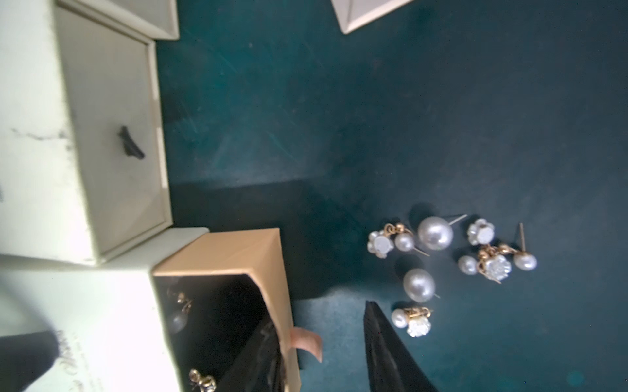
Question: In a 1x2 grid whose cells are indexed by decreasing x, which cell contains the pearl-drop earring @ 419,285, column 1 or column 0?
Answer: Column 0

Question: After flipping this image so top swaps with bottom, is the pearl-drop earring @ 419,285 on the left or right?
Answer: Right

